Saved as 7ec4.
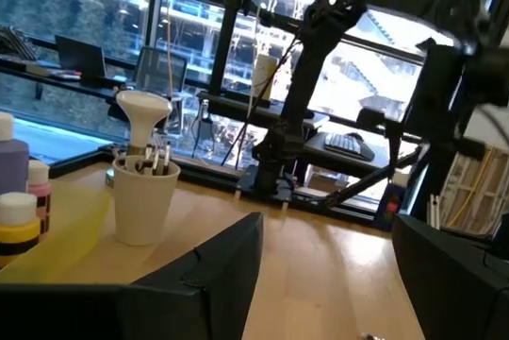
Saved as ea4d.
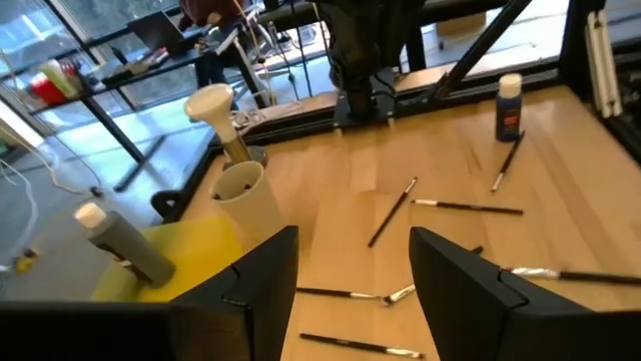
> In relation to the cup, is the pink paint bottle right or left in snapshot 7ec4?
left
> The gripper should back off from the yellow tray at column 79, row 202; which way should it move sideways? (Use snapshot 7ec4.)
right
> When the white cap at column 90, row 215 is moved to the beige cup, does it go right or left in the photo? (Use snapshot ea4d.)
right
